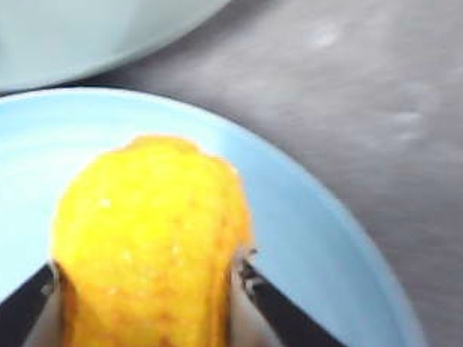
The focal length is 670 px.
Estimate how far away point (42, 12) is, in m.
0.178
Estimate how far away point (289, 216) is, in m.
0.212
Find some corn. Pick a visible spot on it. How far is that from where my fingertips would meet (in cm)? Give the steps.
Where the fingertips would meet: at (146, 278), depth ≈ 13.4 cm
Corn: at (153, 222), depth ≈ 11.8 cm
Ahead = object depth − fingertip depth = 11.8 − 13.4 = -1.6 cm
Right of the fingertips ≈ 0.1 cm
Down from the fingertips ≈ -1.3 cm
Straight-line distance = √(ahead² + right² + down²) = √((-1.6)² + 0.1² + (-1.3)²) = 2.1 cm
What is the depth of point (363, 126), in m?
0.237
